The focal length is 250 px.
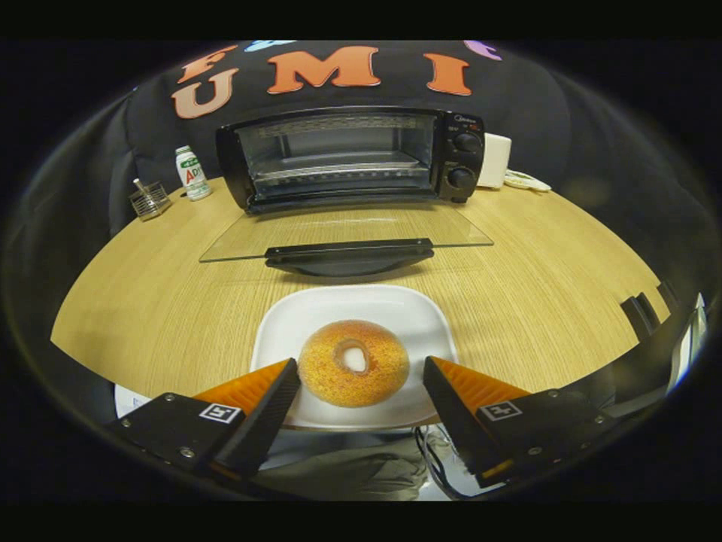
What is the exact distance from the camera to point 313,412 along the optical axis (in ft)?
0.430

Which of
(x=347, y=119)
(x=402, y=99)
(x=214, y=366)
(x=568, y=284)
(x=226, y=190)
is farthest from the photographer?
(x=402, y=99)

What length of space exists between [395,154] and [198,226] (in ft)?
1.276

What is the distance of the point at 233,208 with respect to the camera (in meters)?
0.416

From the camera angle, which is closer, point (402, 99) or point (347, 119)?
point (347, 119)

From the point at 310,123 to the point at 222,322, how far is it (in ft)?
1.015

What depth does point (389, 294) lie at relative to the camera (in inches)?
8.37

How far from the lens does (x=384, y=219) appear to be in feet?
1.096

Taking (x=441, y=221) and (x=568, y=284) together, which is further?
(x=441, y=221)

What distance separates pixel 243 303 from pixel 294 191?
21.3cm

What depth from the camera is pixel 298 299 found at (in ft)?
0.693

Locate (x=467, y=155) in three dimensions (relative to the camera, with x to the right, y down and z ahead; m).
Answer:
(0.146, -0.185, 0.283)

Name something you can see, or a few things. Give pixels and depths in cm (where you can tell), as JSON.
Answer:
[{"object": "white plate", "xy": [356, 308], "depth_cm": 20.9}, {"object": "white box", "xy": [496, 159], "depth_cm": 38.6}, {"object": "small dish", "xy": [527, 181], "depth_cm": 48.1}, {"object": "golden doughnut", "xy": [353, 362]}, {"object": "black toaster oven", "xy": [356, 154]}, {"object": "wire holder", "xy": [149, 199]}]

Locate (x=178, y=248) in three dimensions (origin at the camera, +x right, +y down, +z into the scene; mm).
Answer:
(-301, -46, 324)

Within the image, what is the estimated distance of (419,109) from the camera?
0.808 feet

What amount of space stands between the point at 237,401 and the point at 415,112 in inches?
14.65

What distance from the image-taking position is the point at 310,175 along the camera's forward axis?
1.056 feet

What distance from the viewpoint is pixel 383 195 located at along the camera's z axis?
33.9 centimetres
